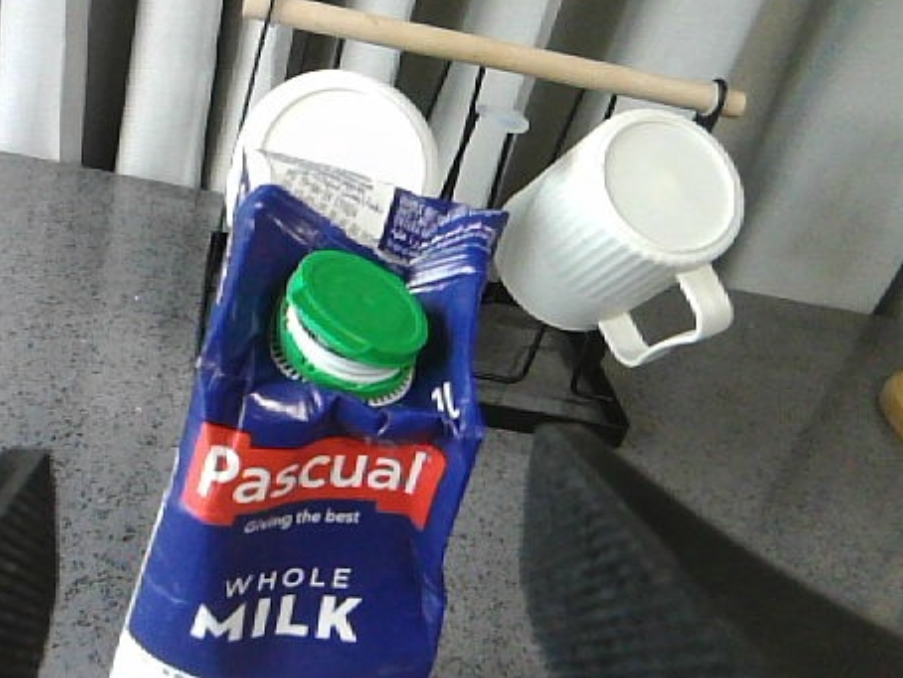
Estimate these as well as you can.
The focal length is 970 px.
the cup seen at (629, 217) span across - 11.4 cm
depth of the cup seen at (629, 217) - 41.6 cm
